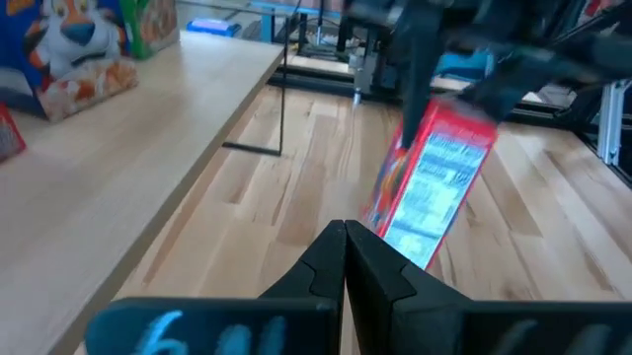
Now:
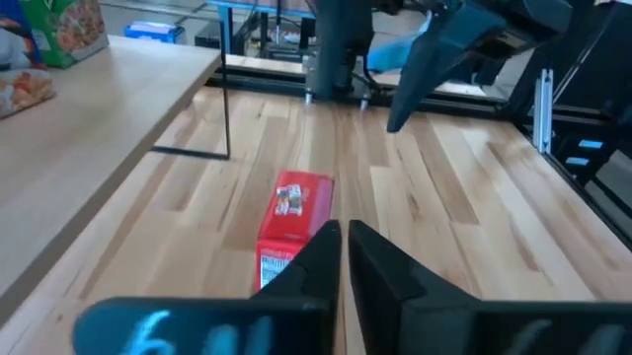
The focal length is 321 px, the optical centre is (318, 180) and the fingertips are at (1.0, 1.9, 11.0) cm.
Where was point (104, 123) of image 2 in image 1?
[179, 114]
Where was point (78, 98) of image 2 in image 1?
[156, 87]
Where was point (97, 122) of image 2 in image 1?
[173, 113]
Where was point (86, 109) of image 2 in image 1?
[163, 99]
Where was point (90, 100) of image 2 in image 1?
[168, 89]
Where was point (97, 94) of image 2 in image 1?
[172, 85]
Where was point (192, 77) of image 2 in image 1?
[260, 71]
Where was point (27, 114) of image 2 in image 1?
[114, 101]
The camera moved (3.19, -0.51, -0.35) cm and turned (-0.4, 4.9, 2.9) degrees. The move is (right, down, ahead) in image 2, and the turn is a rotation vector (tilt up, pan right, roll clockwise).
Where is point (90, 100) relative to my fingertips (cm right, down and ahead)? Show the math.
Match in image 1: (168, 89)
Lens distortion: small
Corrected for the turn = (168, 89) rotated by (0.4, -4.9, -2.9) degrees = (128, 91)
Parallax in x = 128 − 90 = 38 px
Pixels from centre = 128 − 318 = -190 px
Depth = (focal length × move right − pixels from centre × move ahead) / parallax = (321 × 3.19 − (-190) × (-0.35)) / 38 = (1023.99 − 66.5) / 38 = 957.49 / 38 = 25.2 cm
Right of the camera ≈ -18.1 cm
Down from the camera ≈ -6.4 cm
From the fingertips = (right, down, depth) − fingertips = (-18.1, -6.4, 25.2) − (1.0, 1.9, 11.0) = (-19.1, -8.3, 14.2) cm
Between the fingers? no
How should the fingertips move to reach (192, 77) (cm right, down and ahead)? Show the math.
Match in image 1: (260, 71)
Lens distortion: small
Corrected for the turn = (260, 71) rotated by (0.4, -4.9, -2.9) degrees = (225, 70)
Parallax in x = 225 − 192 = 33 px
Pixels from centre = 225 − 318 = -93 px
Depth = (focal length × move right − pixels from centre × move ahead) / parallax = (321 × 3.19 − (-93) × (-0.35)) / 33 = (1023.99 − 32.55) / 33 = 991.44 / 33 = 30.0 cm
Right of the camera = (x − centre x) × depth / focal length = (192 − 318) × 30.0 / 321 = -11.8 cm
Down from the camera = (y − centre y) × depth / focal length = (77 − 180) × 30.0 / 321 = -9.6 cm
From the fingertips = (right, down, depth) − fingertips = (-11.8, -9.6, 30.0) − (1.0, 1.9, 11.0) = (-12.8, -11.5, 19.0) cm
Between the fingers? no
